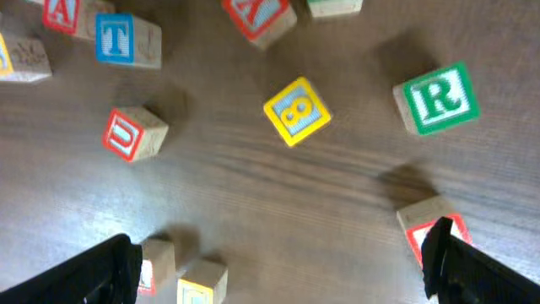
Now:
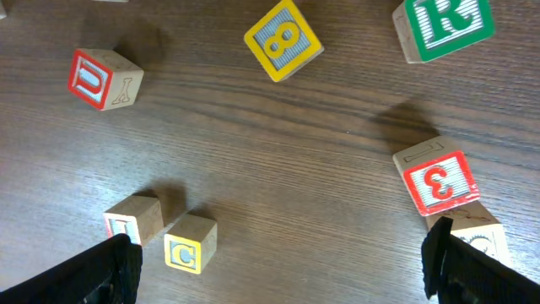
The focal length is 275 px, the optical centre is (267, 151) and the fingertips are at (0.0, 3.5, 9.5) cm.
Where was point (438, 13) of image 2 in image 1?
[432, 96]
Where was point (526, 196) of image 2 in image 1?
[524, 254]
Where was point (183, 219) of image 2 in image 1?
[196, 265]
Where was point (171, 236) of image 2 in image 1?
[184, 282]
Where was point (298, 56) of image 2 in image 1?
[310, 125]
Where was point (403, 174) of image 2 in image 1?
[407, 230]
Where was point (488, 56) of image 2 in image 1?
[478, 127]
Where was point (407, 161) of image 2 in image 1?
[410, 219]
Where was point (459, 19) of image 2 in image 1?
[450, 102]
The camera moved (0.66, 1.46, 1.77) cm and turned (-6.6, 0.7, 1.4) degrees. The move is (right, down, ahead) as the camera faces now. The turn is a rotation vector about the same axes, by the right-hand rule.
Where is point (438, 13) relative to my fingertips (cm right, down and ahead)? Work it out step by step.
Match in image 1: (432, 96)
Lens distortion: small
Corrected for the turn = (432, 96) rotated by (6.6, -0.7, -1.4) degrees = (431, 59)
Parallax in y = 59 − 13 = 46 px
Pixels from centre = 59 − 151 = -92 px
Depth = (focal length × move down − pixels from centre × move ahead) / parallax = (275 × 1.46 − (-92) × 1.77) / 46 = (401.5 − (-162.84)) / 46 = 564.34 / 46 = 12.3 cm
Right of the camera = (x − centre x) × depth / focal length = (438 − 267) × 12.3 / 275 = 7.6 cm
Down from the camera = (y − centre y) × depth / focal length = (13 − 151) × 12.3 / 275 = -6.2 cm
Offset = (right, down, depth) − fingertips = (7.6, -6.2, 12.3) − (0.0, 3.5, 9.5) = (7.6, -9.7, 2.8) cm
Between the fingers? no
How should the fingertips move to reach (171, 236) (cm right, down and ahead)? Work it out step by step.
Match in image 1: (184, 282)
Lens distortion: small
Corrected for the turn = (184, 282) rotated by (6.6, -0.7, -1.4) degrees = (187, 247)
Parallax in x = 187 − 171 = 16 px
Pixels from centre = 187 − 267 = -80 px
Depth = (focal length × move right − pixels from centre × move ahead) / parallax = (275 × 0.66 − (-80) × 1.77) / 16 = (181.5 − (-141.6)) / 16 = 323.1 / 16 = 20.2 cm
Right of the camera = (x − centre x) × depth / focal length = (171 − 267) × 20.2 / 275 = -7.1 cm
Down from the camera = (y − centre y) × depth / focal length = (236 − 151) × 20.2 / 275 = 6.2 cm
Offset = (right, down, depth) − fingertips = (-7.1, 6.2, 20.2) − (0.0, 3.5, 9.5) = (-7.1, 2.7, 10.7) cm
Between the fingers? no
